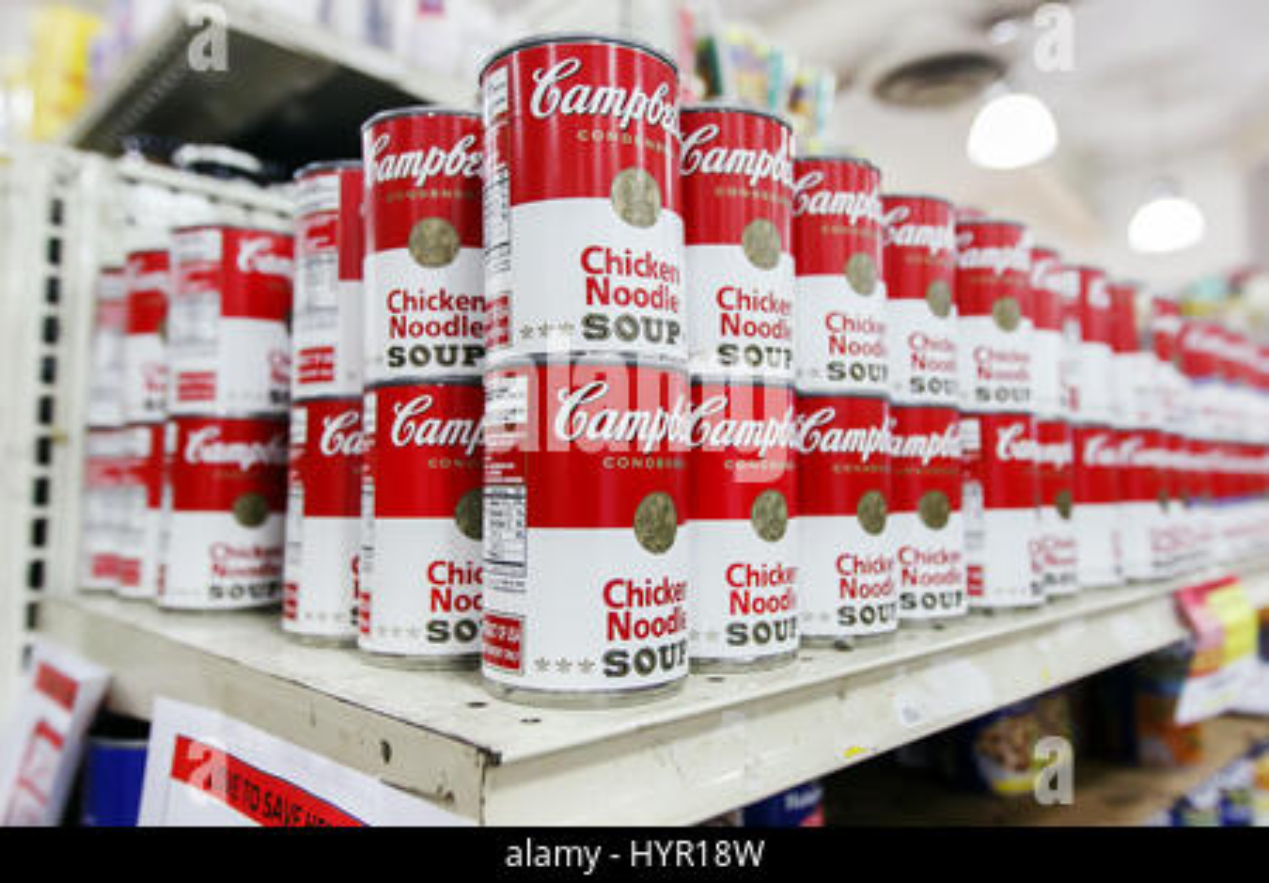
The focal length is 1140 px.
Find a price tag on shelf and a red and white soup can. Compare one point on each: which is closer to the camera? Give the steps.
Price tag on shelf: pixel (260, 780), depth ≈ 37.9 cm
Red and white soup can: pixel (587, 531), depth ≈ 34.0 cm
Compare the depths: 34.0 < 37.9
Answer: red and white soup can
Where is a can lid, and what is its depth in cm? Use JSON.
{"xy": [576, 38], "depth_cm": 35.5}
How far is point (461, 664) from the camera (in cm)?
38.8
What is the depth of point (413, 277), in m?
0.395
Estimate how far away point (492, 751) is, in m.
0.299
